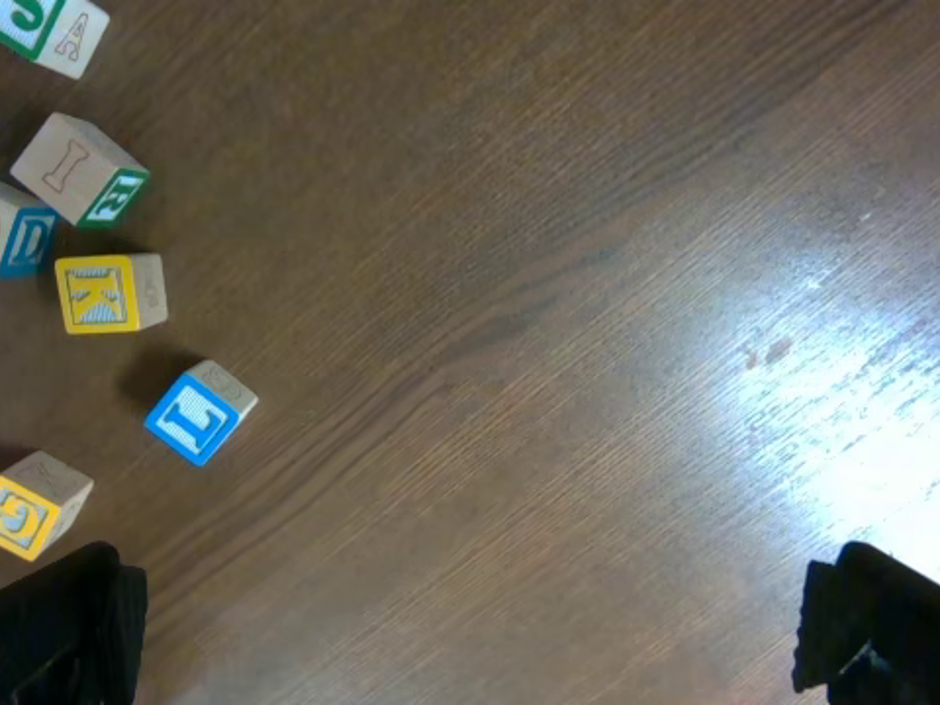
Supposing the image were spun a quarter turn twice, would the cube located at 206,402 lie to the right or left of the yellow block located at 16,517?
left
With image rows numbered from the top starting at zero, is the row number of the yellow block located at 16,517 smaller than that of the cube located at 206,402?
no
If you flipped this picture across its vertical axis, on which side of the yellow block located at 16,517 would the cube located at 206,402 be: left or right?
left
